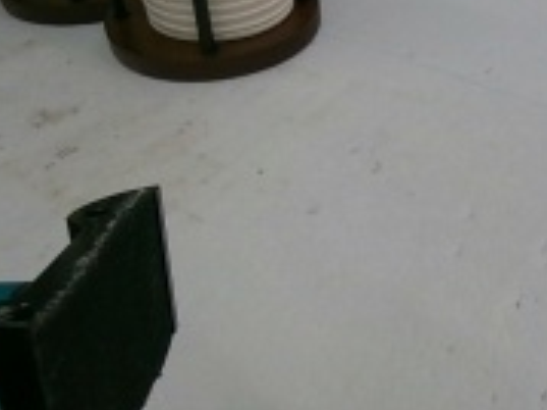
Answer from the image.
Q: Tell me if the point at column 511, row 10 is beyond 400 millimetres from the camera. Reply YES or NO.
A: NO
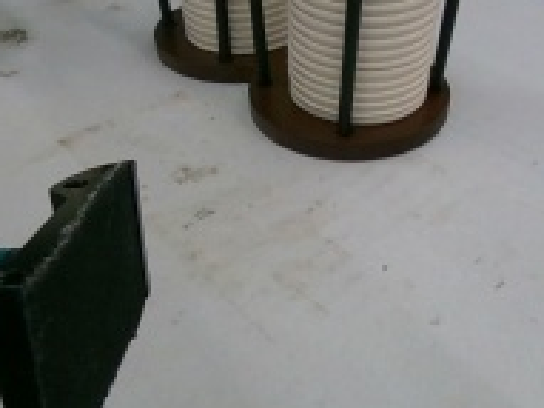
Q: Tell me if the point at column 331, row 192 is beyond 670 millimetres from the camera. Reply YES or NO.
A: NO
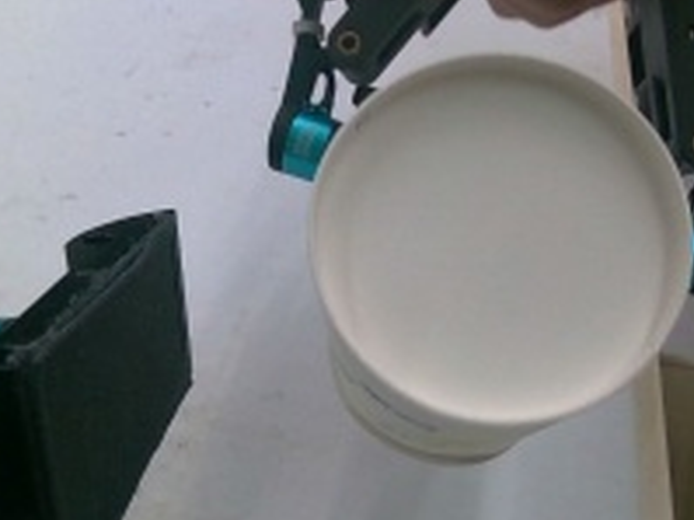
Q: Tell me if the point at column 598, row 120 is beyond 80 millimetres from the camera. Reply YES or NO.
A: YES
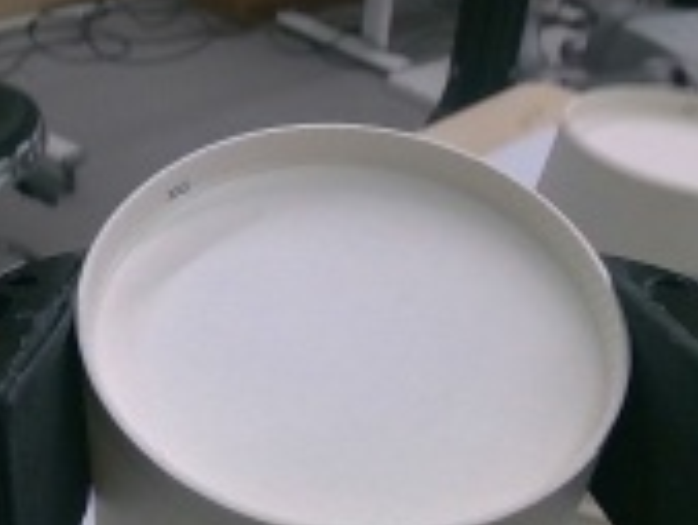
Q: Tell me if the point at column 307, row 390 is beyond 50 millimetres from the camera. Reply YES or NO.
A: YES
